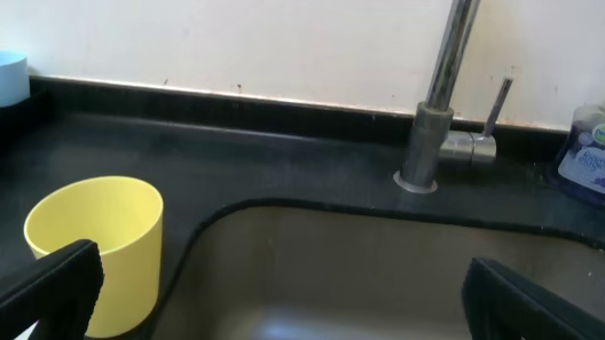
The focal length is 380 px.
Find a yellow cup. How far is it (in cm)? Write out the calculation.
Position in the image: (104, 210)
Endpoints: (70, 184), (151, 307)
Size in the image = √((151 - 70)² + (307 - 184)²) = 147 px
Actual size ≈ 9.6 cm
Distance from the camera = focal length × actual size / size in the image = 380 × 9.6 / 147 = 24.8 cm
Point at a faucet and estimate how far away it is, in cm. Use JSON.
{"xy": [438, 144], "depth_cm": 38.0}
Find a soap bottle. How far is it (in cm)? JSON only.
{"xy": [596, 170], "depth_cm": 38.8}
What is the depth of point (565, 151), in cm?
42.1
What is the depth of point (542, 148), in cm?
46.8
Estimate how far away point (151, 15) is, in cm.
45.9
